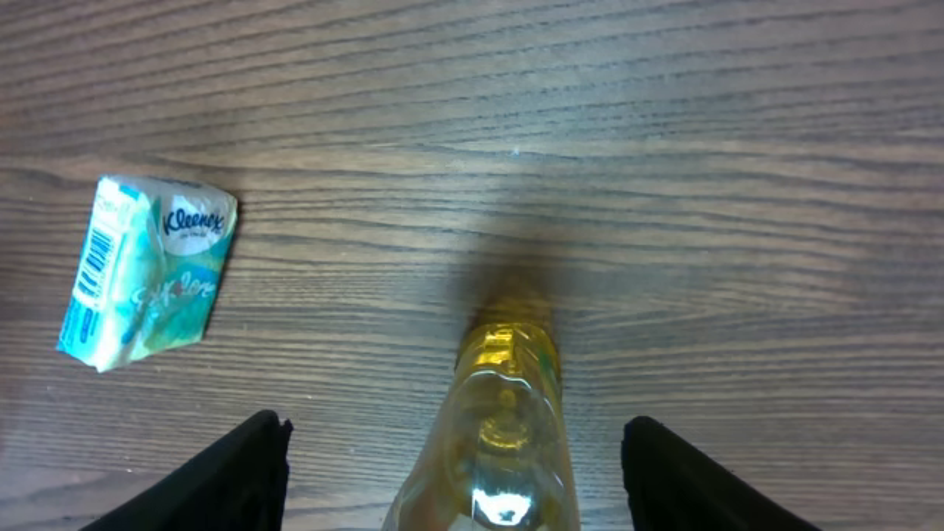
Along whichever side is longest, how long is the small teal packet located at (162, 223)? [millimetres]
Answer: 78mm
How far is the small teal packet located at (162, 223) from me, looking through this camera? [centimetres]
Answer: 18.1cm
